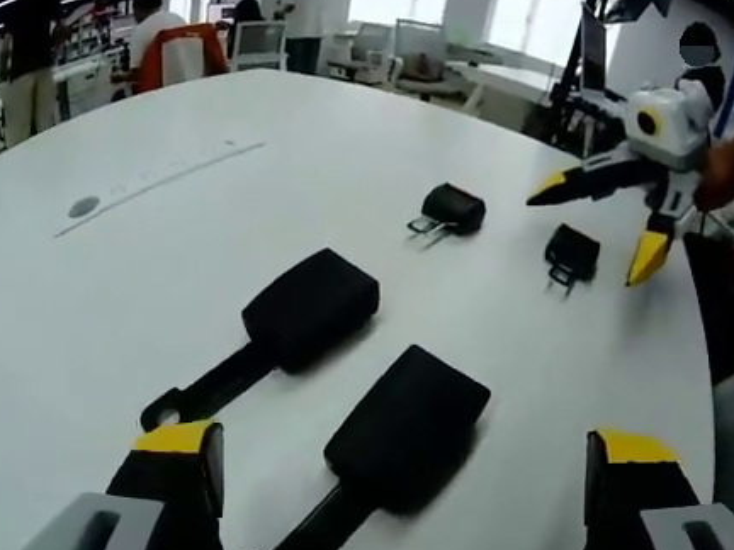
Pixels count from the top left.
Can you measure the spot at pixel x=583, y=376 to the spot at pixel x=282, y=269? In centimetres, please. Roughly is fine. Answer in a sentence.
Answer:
As the crow flies, the spot at pixel x=583, y=376 to the spot at pixel x=282, y=269 is 23 cm.
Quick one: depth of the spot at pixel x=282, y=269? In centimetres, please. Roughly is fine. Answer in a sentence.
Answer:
Along the camera's viewing axis, the spot at pixel x=282, y=269 is 26 cm out.
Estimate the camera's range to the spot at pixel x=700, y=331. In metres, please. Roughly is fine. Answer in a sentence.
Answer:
The spot at pixel x=700, y=331 sits 0.24 m from the camera.
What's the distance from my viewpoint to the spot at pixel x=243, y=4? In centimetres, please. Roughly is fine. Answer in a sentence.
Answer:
Seen from the camera, the spot at pixel x=243, y=4 lies at a depth of 256 cm.
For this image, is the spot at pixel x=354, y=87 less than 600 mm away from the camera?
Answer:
No
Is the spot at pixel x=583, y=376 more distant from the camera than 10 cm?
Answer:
Yes
